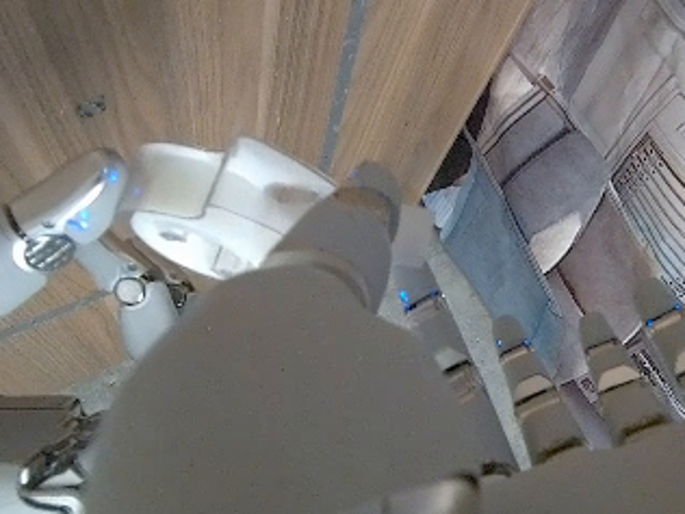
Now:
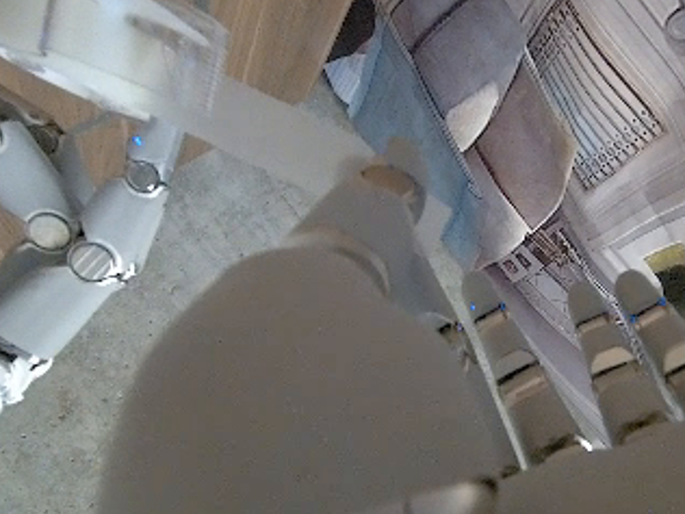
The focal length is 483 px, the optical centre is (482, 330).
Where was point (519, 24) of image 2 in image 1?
[603, 161]
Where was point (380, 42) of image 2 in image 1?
[473, 177]
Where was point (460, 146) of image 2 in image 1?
[542, 268]
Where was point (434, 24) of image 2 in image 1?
[524, 162]
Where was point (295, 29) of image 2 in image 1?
[402, 167]
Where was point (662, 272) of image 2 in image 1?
out of view
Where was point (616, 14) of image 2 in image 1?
out of view
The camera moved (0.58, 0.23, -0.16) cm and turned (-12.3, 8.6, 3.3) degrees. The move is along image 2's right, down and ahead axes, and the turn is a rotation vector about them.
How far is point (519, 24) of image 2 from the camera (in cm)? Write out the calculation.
Match in image 1: (603, 161)
Lens distortion: small, but non-square pixels can throw off triangulation
Estimated depth ≈ 60.1 cm
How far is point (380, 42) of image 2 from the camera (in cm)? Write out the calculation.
Match in image 1: (473, 177)
Lens distortion: small, but non-square pixels can throw off triangulation
Estimated depth ≈ 75.2 cm
